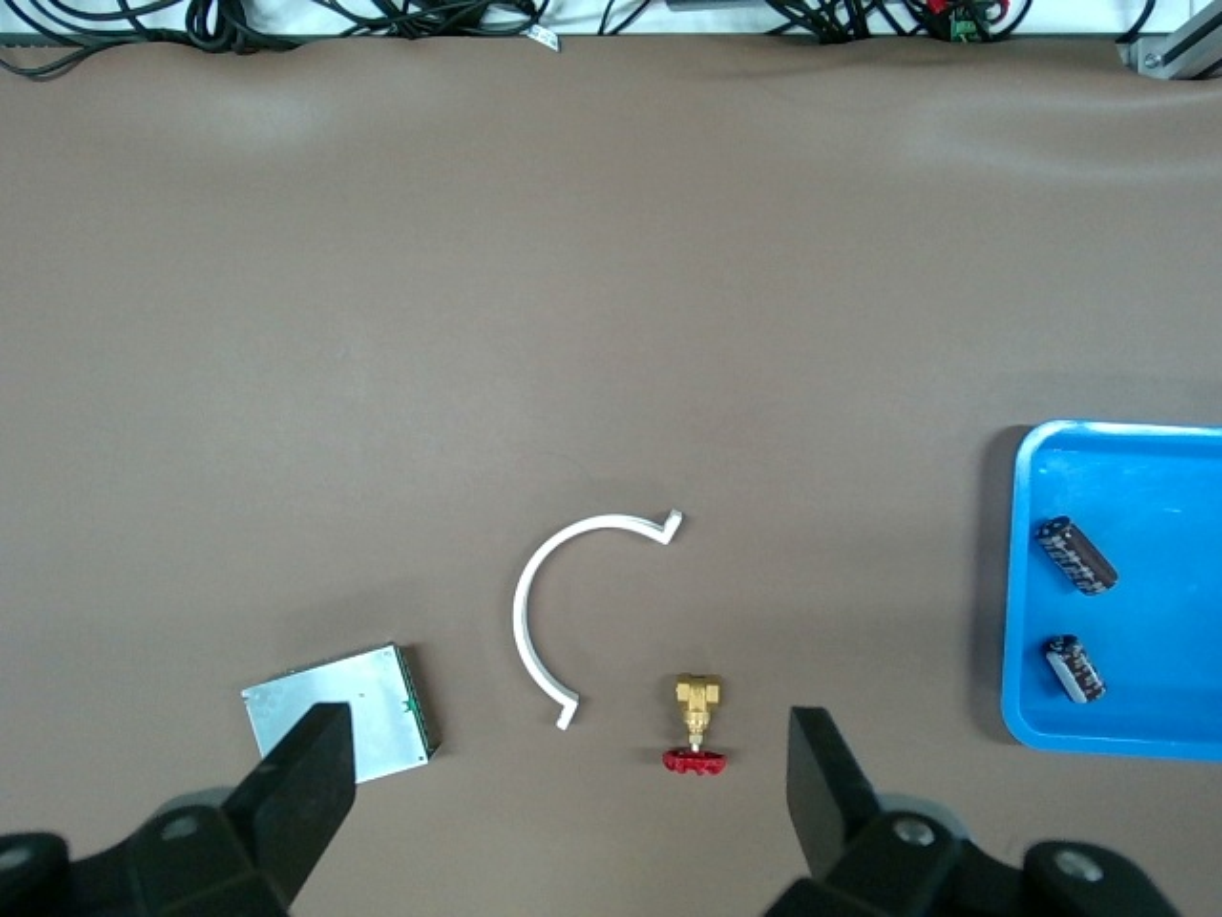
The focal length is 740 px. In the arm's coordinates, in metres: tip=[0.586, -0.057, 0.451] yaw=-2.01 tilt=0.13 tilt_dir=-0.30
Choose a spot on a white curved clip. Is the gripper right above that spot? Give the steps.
White curved clip: at (659, 533)
Spot straight below the gripper: (616, 562)
Error right in the image ≈ 0.035 m
Error up in the image ≈ 0.024 m
Image right, in the arm's axes = (cos(yaw), sin(yaw)) = (cos(-2.01), sin(-2.01)) = (-0.425, -0.905)
Image up, in the arm's axes = (-sin(yaw), cos(yaw)) = (0.905, -0.425)
Move = error right × image right + error up × image up = 0.035 × (-0.425, -0.905) + 0.024 × (0.905, -0.425) = (0.007, -0.042) m
Target = tip + move = (0.586, -0.057) + (0.007, -0.042) = (0.593, -0.099) m
Length of the move = √(0.007² + (-0.042)²) = 0.043 m
Lined up (within 0.02 m)? 0.043 ≥ 0.02, so no
